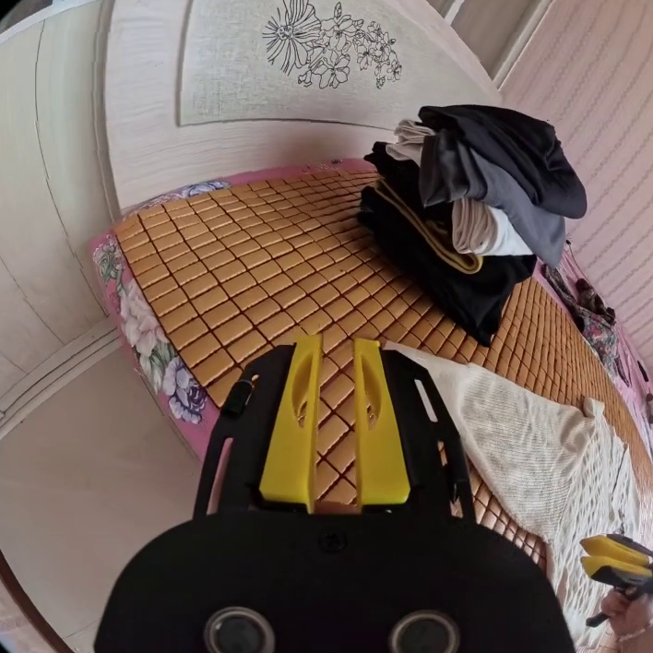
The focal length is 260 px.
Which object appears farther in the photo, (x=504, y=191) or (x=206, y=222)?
(x=206, y=222)

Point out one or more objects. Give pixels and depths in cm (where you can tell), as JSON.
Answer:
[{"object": "flower-patterned headboard", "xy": [313, 51]}, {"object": "sweater", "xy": [526, 438], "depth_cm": 33.8}]

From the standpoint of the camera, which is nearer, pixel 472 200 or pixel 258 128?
pixel 472 200

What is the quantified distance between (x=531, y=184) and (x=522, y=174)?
1.08 inches

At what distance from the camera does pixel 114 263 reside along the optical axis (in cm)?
34.1

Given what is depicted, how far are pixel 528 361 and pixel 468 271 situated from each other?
31.3 centimetres

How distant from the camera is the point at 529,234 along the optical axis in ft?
1.027

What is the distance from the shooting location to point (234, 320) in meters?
0.335

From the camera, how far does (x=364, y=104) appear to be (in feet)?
1.962

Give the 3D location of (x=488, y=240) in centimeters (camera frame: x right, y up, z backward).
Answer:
(20.8, 11.4, -28.6)

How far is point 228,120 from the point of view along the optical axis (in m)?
0.411

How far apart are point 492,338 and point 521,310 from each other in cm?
23.7

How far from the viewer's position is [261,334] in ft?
1.101

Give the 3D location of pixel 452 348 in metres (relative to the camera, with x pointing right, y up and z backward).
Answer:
(0.219, -0.037, -0.418)

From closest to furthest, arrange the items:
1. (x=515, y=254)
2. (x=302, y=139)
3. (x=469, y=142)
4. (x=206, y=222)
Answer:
(x=469, y=142) < (x=515, y=254) < (x=206, y=222) < (x=302, y=139)

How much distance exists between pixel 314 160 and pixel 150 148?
1.510ft

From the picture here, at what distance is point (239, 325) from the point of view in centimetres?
33.2

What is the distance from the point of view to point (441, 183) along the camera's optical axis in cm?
27.0
